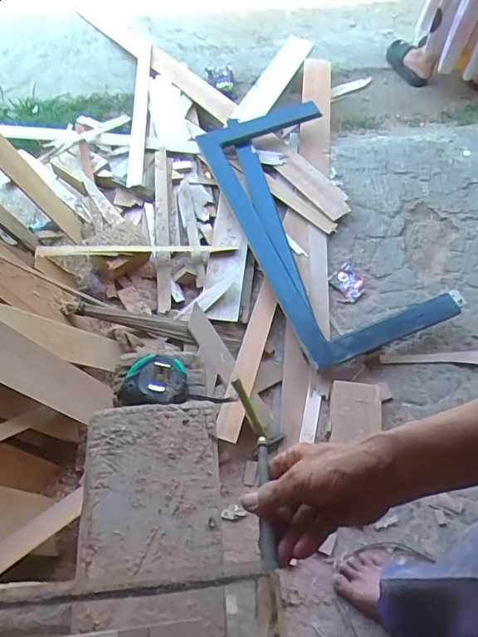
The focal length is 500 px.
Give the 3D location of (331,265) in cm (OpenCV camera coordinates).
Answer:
(26.9, -15.6, 145.8)

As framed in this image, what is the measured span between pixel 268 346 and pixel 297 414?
196mm

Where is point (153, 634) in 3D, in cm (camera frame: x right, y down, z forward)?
(-6.8, 25.5, 40.3)

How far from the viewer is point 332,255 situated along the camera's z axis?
4.850ft

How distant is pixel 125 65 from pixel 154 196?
739 mm

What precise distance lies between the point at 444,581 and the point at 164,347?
2.888 ft

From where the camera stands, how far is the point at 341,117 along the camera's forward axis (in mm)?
1778

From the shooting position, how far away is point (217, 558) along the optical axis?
47.6 cm

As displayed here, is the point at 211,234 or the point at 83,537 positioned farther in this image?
the point at 211,234

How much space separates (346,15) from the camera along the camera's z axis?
7.452ft

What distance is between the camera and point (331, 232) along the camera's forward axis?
1484 millimetres

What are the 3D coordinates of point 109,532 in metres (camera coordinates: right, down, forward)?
(-0.125, 0.207, 0.484)

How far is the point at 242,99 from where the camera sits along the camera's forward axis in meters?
1.927

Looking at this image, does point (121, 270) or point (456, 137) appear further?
point (456, 137)

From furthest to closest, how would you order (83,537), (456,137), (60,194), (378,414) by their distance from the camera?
(456,137) → (60,194) → (378,414) → (83,537)

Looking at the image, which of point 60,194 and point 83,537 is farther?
point 60,194

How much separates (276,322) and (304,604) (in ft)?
2.192

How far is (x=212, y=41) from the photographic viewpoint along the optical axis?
6.691ft

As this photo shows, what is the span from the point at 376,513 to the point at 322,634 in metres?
0.778

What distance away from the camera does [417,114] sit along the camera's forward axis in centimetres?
190.9

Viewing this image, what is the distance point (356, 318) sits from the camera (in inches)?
55.29

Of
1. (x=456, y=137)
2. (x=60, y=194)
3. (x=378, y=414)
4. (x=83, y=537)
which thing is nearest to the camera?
(x=83, y=537)

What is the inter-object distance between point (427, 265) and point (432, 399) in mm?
416
